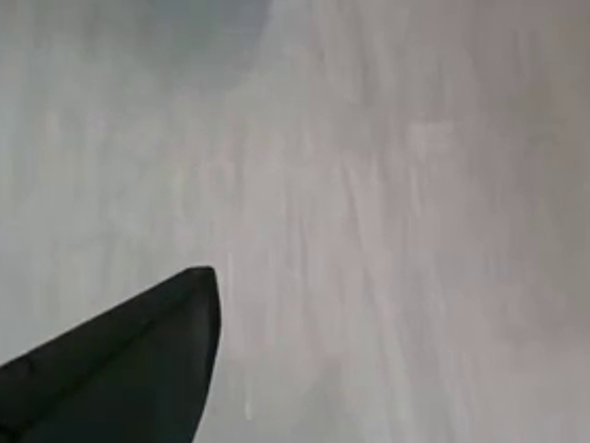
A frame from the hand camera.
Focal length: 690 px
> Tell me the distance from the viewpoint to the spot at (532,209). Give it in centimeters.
26.1 centimeters.
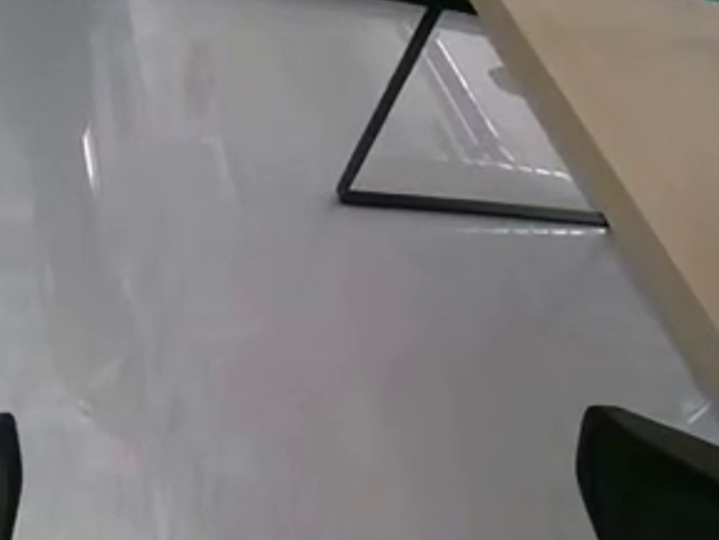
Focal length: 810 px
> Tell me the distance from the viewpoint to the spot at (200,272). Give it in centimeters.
38.2 centimeters.
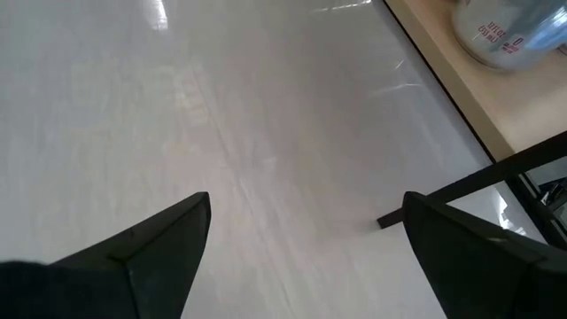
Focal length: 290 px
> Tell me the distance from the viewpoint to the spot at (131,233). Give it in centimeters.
7.1 centimeters.
